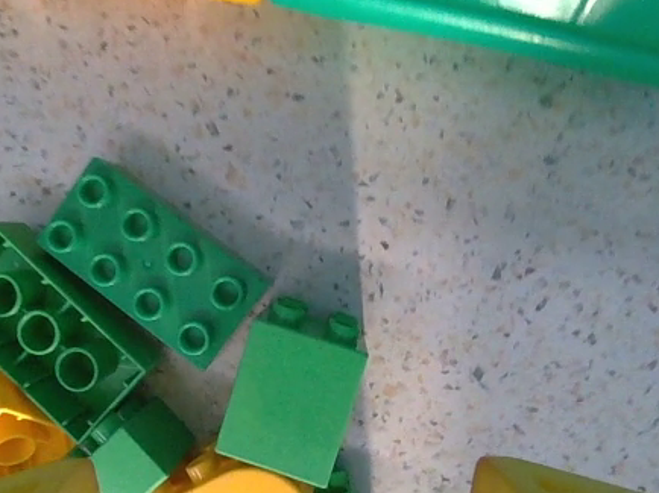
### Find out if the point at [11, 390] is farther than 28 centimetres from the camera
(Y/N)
N

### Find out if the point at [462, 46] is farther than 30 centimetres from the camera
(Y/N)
N

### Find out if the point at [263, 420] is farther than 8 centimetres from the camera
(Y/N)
Y

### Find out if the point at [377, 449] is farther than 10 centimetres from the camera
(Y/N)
Y

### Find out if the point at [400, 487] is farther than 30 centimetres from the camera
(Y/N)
N

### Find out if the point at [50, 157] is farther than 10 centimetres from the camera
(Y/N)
Y

